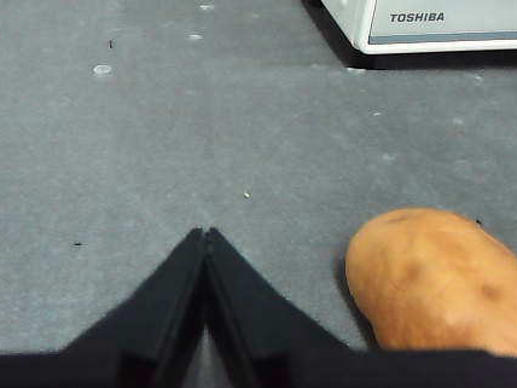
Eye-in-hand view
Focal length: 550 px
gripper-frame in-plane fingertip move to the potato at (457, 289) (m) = 0.09 right, 0.05 down
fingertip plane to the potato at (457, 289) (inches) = 2
